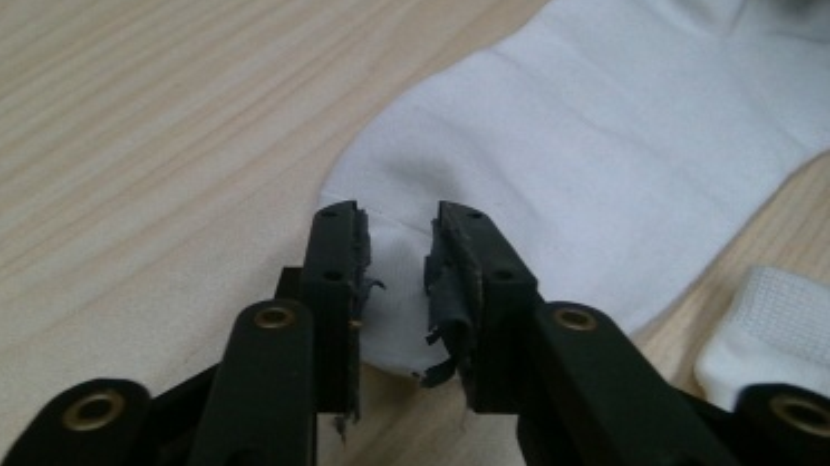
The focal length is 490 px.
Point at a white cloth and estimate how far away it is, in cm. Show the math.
Pixel: (619, 130)
Endpoints: (505, 40), (677, 295)
Apparent size = √((677 − 505)² + (295 − 40)²) = 308 px
True size ≈ 8.5 cm
Depth = focal length × true size / apparent size = 490 × 8.5 / 308 = 13.5 cm
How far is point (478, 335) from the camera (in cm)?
7.2
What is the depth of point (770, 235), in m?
0.120
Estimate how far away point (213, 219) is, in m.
0.119
